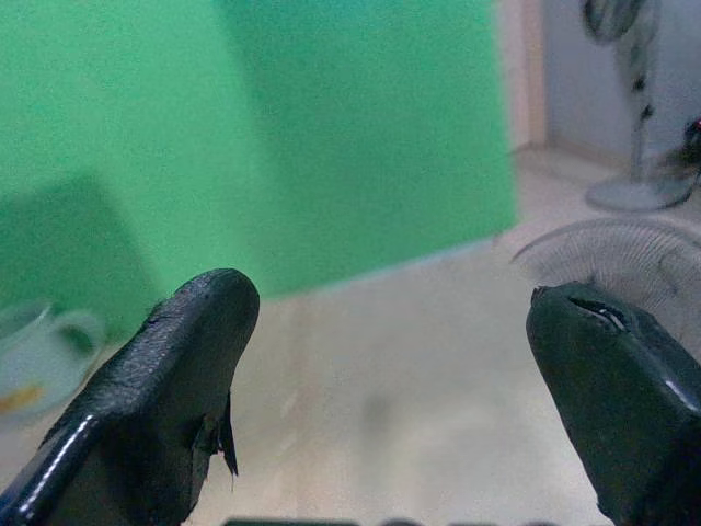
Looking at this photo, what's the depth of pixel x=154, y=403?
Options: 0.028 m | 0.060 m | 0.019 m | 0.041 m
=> 0.060 m
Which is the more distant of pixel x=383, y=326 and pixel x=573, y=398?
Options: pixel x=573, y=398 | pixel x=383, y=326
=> pixel x=383, y=326
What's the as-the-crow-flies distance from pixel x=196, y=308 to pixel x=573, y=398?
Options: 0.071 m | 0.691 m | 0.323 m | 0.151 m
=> 0.071 m
